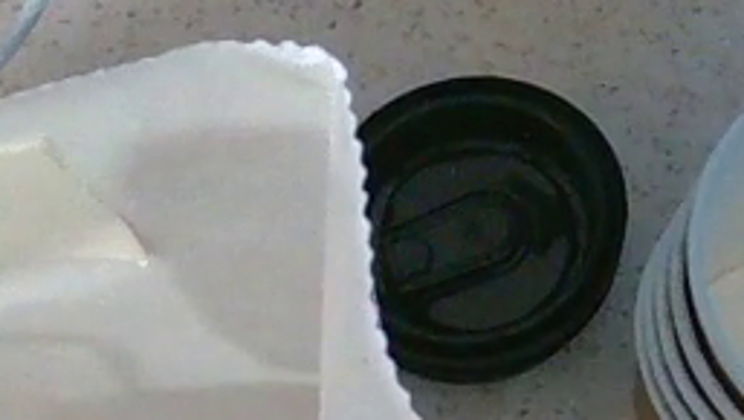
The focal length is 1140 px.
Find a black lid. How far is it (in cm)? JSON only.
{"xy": [496, 201], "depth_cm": 34.8}
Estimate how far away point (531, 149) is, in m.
0.348
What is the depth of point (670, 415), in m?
0.258
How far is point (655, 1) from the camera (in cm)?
38.6
